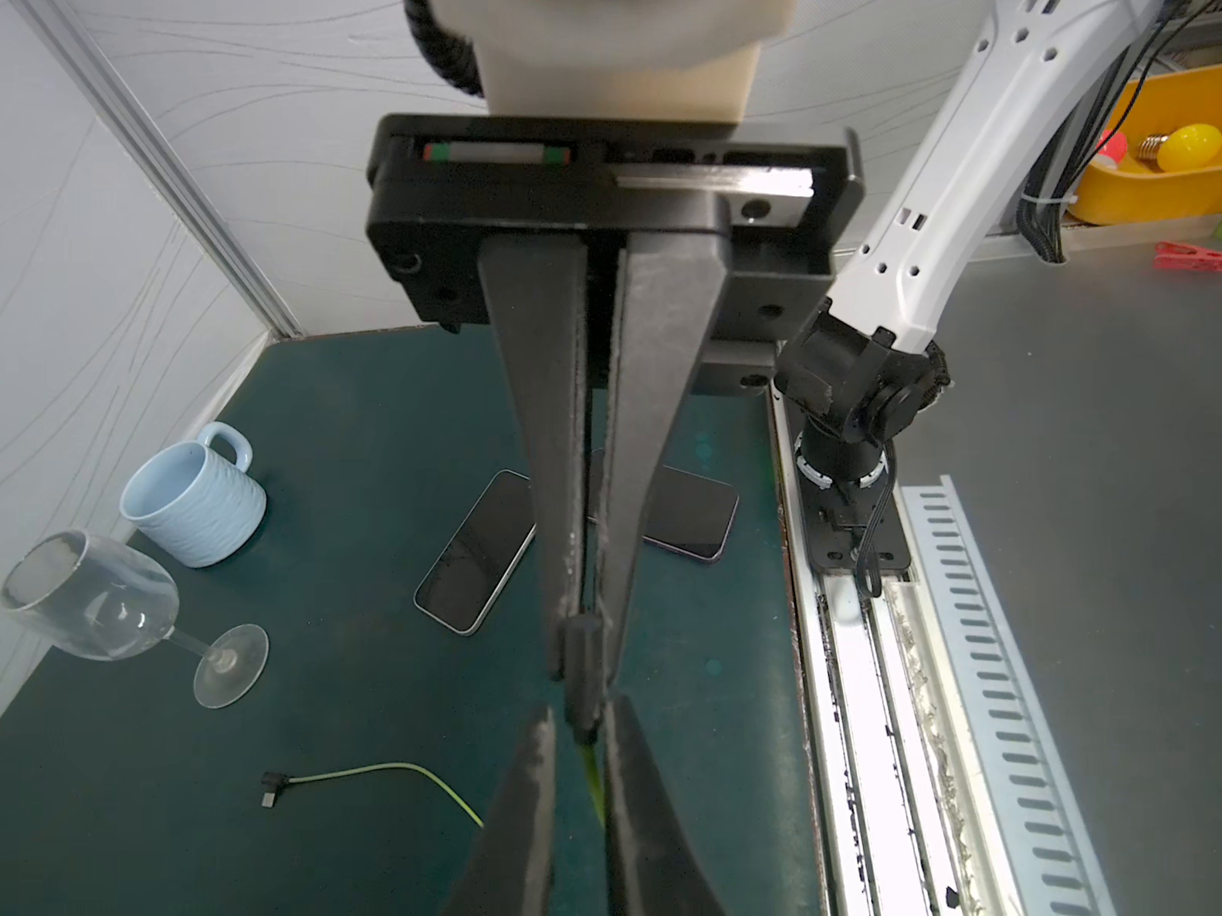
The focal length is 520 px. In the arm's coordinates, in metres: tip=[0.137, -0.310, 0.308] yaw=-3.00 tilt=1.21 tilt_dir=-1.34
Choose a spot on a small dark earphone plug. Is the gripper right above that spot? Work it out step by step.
Small dark earphone plug: at (582, 672)
Where the gripper would land: (578, 731)
Gap right in the picture ≈ 0.003 m
Gap up in the picture ≈ 0.007 m
Picture right, in the arm's axes = (cos(yaw), sin(yaw)) = (cos(-3.00), sin(-3.00)) = (-0.990, -0.141)
Picture up, in the arm's axes = (-sin(yaw), cos(yaw)) = (0.141, -0.990)
Move = gap right * picture right + gap up * picture up = 0.003 * (-0.990, -0.141) + 0.007 * (0.141, -0.990) = (-0.002, -0.007) m
New position = tip + move = (0.137, -0.310) + (-0.002, -0.007) = (0.135, -0.317) m
Length of the move = sqrt((-0.002)^2 + (-0.007)^2) = 0.007 m
Lined up (within 0.02 m)? 0.007 < 0.02, so yes
